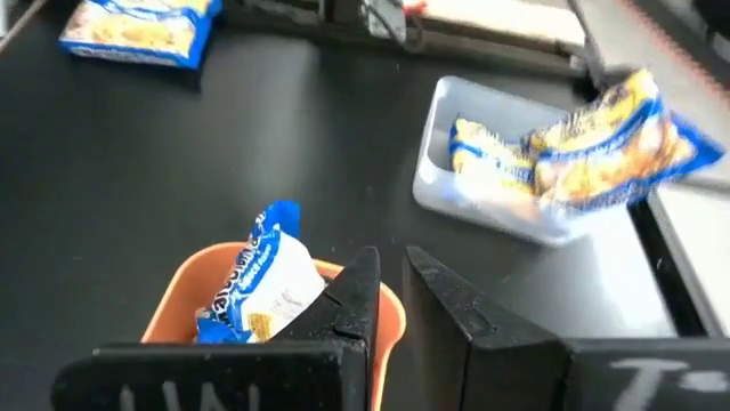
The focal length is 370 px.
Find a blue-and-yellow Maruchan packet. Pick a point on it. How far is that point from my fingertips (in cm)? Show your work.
Where the fingertips would meet: at (398, 266), depth ≈ 10.9 cm
Blue-and-yellow Maruchan packet: at (491, 160), depth ≈ 37.8 cm
Forward = object depth - fingertip depth = 37.8 - 10.9 = 26.9 cm
Right of the fingertips ≈ 12.0 cm
Down from the fingertips ≈ -6.2 cm
Distance = √(forward² + right² + down²) = √(26.9² + 12.0² + (-6.2)²) = 30.1 cm
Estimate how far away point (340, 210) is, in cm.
35.5
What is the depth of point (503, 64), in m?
0.52
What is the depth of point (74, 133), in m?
0.35
